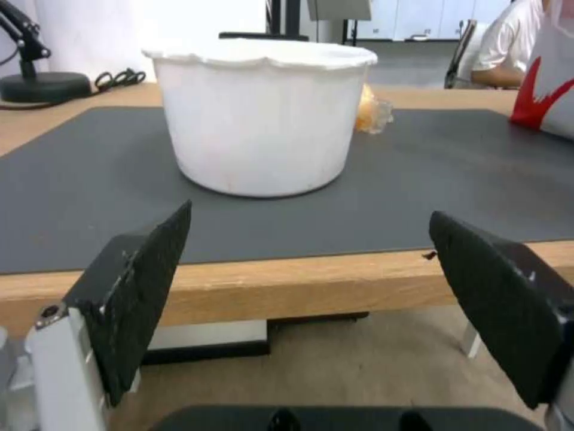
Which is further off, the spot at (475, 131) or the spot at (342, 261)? spot at (475, 131)
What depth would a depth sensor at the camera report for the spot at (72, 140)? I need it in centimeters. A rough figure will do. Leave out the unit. 37
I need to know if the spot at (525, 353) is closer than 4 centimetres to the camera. no
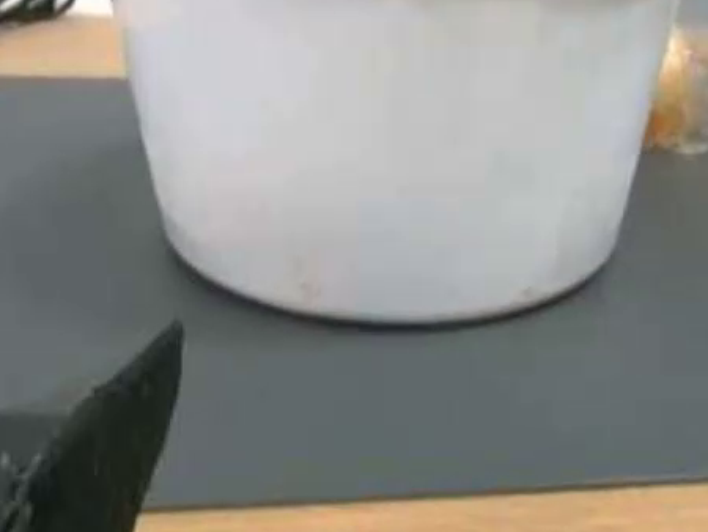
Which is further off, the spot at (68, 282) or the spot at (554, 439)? spot at (68, 282)
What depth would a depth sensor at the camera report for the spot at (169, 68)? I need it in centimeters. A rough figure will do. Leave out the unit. 25
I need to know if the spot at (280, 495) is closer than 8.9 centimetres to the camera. no
